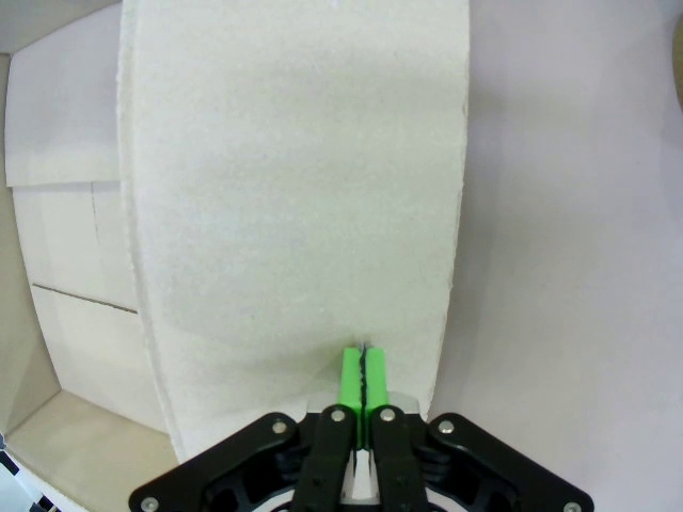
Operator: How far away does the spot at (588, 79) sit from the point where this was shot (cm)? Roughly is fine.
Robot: The estimated depth of the spot at (588, 79) from the camera is 15 centimeters.
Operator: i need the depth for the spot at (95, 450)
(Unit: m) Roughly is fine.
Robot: From the lens, the spot at (95, 450) is about 0.26 meters away.
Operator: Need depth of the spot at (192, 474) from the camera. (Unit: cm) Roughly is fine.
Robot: Along the camera's viewing axis, the spot at (192, 474) is 8 centimeters out.
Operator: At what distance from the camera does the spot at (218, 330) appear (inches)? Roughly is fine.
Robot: Relative to the camera, the spot at (218, 330) sits at a depth of 5 inches.
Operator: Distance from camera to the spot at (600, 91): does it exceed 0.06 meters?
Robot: Yes.
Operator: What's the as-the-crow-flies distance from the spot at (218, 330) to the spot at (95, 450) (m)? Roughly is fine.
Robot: Measured in 3D, the distance from the spot at (218, 330) to the spot at (95, 450) is 0.26 meters.
